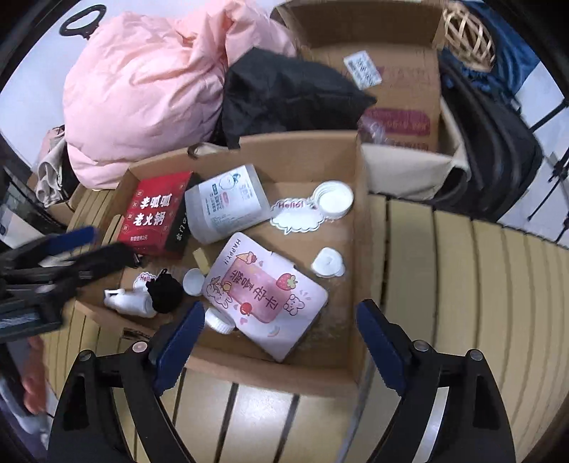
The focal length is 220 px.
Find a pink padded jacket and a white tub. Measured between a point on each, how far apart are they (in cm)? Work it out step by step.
Pink padded jacket: at (141, 99), depth: about 19.4 cm
White tub: at (228, 206), depth: about 20.2 cm
Gap across the image: about 19.6 cm
Depth gap = 20.2 - 19.4 = 0.8 cm
Total distance = sqrt(gap across the image^2 + depth gap^2) = sqrt(19.6^2 + 0.8^2) = 19.6 cm
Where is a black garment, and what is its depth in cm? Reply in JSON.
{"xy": [288, 97], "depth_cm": 18.4}
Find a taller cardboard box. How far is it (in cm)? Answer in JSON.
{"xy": [398, 92], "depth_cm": 24.1}
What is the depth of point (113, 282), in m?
0.24
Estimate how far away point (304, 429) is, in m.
0.14
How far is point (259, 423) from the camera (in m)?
0.15
